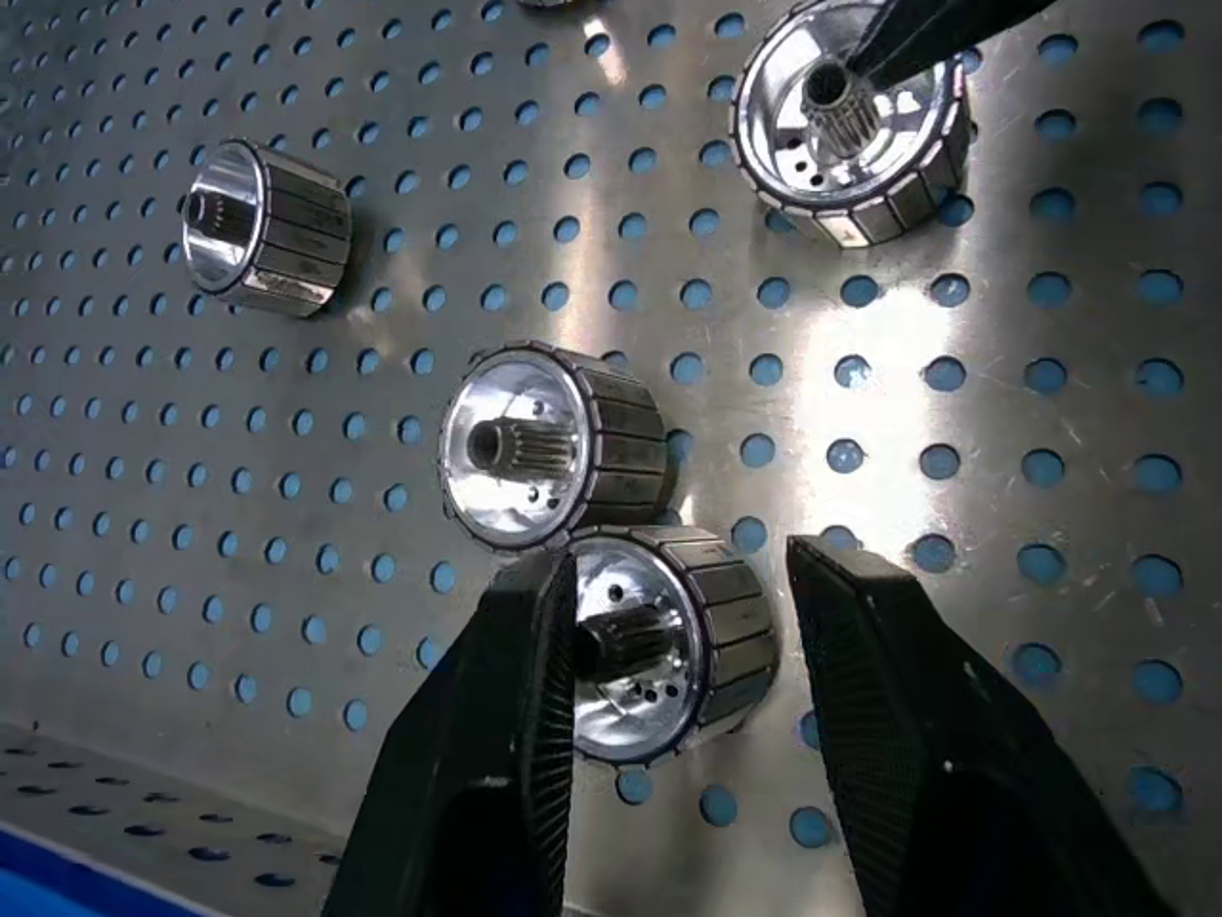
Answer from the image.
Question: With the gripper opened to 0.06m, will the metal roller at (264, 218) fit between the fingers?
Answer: yes

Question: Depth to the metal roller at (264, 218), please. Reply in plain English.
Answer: The depth is 0.163m.

